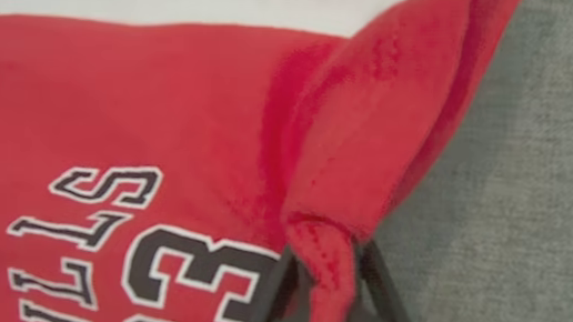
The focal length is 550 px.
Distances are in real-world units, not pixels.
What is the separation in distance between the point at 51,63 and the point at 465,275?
10.7 cm

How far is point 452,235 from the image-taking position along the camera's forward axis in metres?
0.107

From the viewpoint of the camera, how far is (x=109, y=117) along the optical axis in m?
0.123

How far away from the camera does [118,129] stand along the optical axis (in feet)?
0.396

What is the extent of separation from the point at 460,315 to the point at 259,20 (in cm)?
7.6

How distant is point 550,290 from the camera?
98 mm

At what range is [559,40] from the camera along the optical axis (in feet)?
0.389

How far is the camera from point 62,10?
0.148m

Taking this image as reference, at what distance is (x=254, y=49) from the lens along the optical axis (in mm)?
120

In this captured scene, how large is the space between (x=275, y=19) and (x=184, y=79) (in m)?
0.024

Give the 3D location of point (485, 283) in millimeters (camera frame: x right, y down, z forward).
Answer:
(39, 24, 102)

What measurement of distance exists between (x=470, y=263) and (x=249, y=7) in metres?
0.075

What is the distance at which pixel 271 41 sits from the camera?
0.393 feet

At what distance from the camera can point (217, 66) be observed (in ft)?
0.393

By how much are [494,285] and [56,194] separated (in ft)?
0.299

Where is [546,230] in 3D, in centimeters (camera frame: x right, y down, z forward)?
(5.1, 1.3, 10.3)

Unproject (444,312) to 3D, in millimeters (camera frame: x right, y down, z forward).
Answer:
(31, 29, 102)
